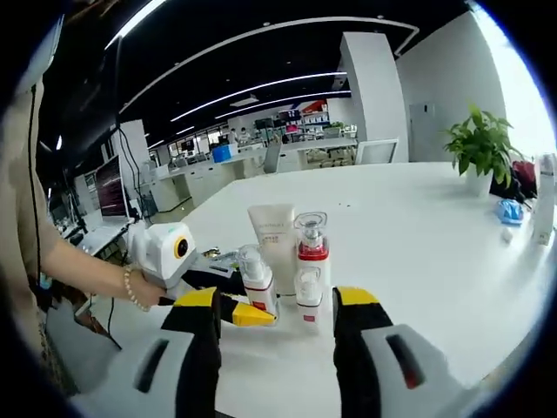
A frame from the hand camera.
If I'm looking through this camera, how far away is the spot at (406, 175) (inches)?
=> roughly 28.9 inches
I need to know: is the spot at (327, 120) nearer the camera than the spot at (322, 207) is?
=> no
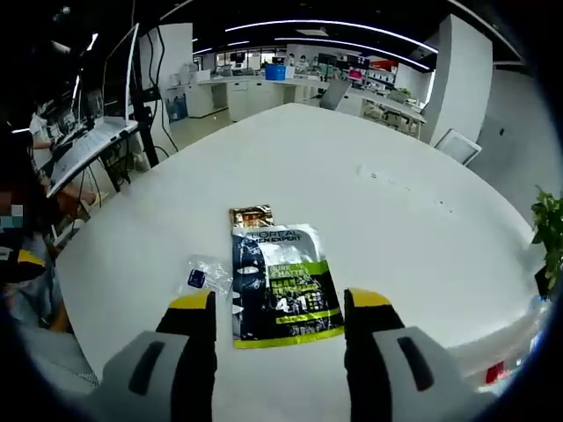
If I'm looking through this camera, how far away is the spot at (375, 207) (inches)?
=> roughly 11.8 inches
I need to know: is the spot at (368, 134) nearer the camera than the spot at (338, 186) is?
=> no
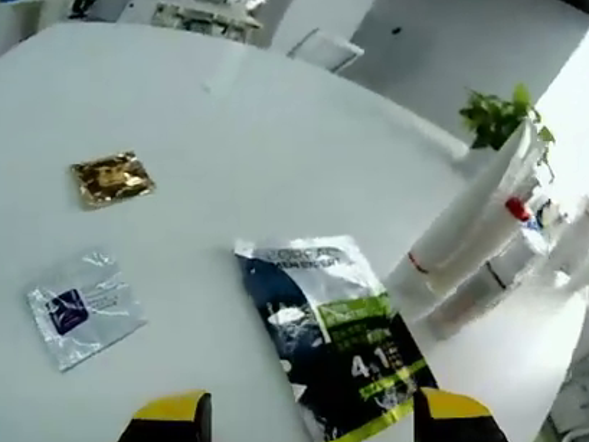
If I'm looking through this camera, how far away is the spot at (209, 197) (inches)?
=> roughly 9.8 inches
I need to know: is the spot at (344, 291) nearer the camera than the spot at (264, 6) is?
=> yes
